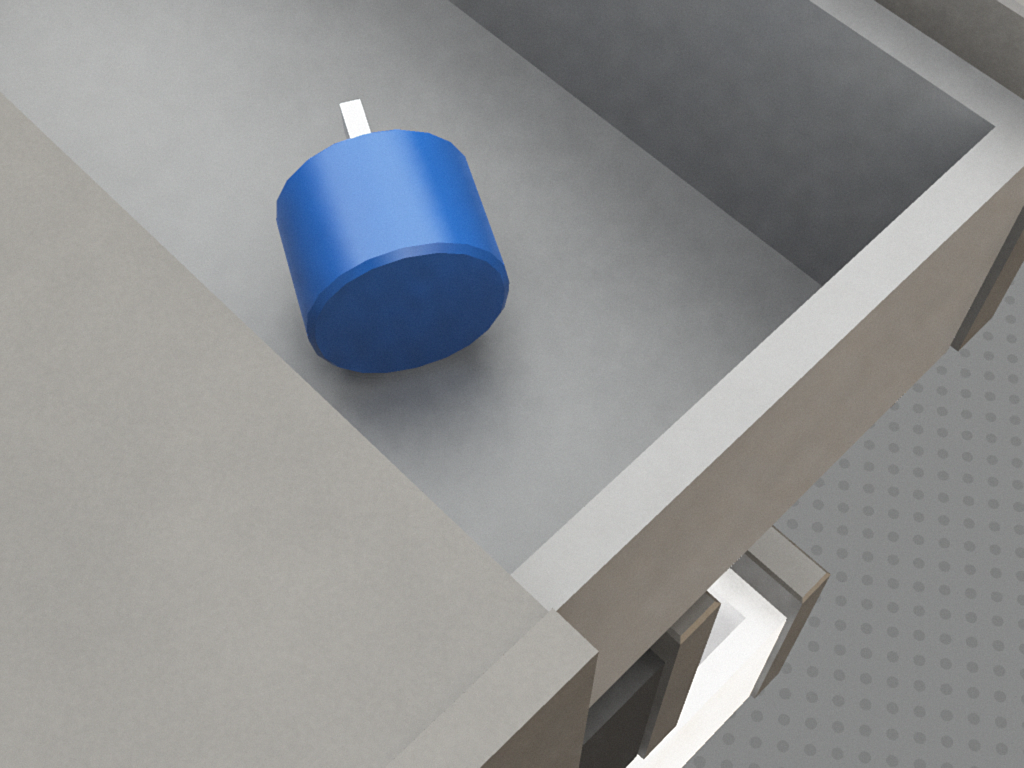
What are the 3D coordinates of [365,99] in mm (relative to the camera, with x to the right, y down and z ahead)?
(-33, -65, 324)

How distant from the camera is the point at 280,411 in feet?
0.584

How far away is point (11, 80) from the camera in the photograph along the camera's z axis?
326mm

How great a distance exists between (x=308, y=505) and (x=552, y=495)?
10.9 cm

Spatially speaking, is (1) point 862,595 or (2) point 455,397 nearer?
(2) point 455,397

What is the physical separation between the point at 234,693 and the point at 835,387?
117 mm

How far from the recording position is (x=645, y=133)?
0.312 meters

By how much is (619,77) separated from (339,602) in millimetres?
173

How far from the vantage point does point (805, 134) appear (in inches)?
10.68

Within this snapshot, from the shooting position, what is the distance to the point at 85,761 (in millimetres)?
156

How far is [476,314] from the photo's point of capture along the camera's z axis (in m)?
0.277

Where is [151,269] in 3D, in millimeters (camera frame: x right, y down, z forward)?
(-48, -15, 188)

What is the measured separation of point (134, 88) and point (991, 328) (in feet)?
1.820

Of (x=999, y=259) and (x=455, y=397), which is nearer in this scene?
(x=999, y=259)

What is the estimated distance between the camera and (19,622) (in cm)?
16.4

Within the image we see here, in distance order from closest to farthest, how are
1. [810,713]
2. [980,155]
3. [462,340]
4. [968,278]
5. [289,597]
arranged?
[289,597], [980,155], [968,278], [462,340], [810,713]

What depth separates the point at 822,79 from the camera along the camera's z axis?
0.258 m

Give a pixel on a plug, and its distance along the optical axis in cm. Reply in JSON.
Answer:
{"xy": [389, 249], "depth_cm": 25.4}
